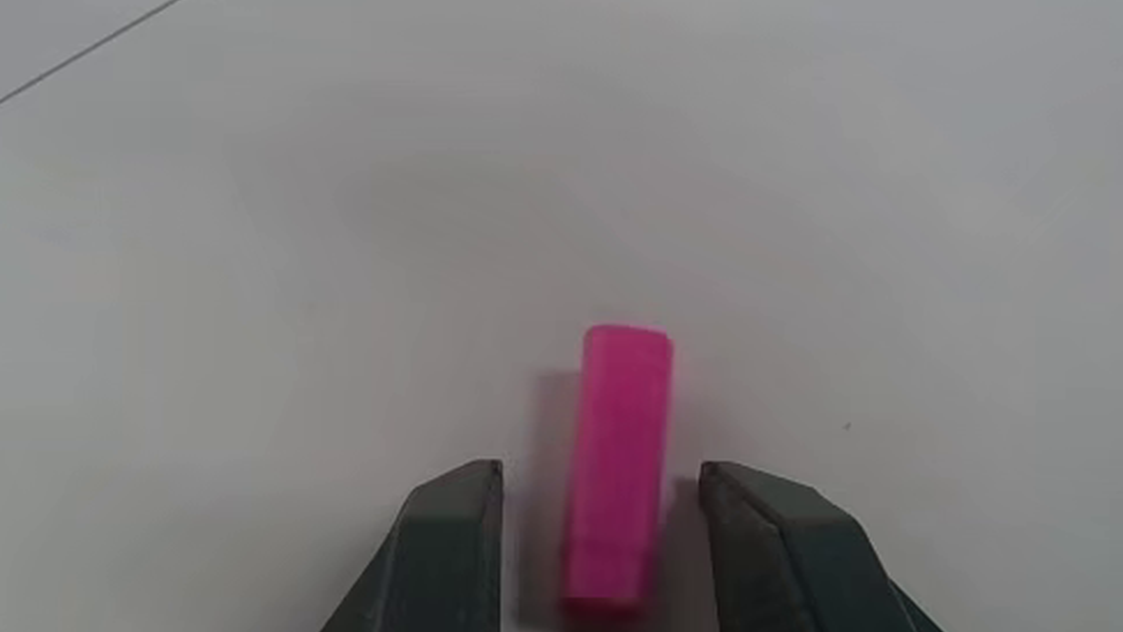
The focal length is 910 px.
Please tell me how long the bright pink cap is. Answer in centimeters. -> 3
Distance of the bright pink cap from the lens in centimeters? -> 10
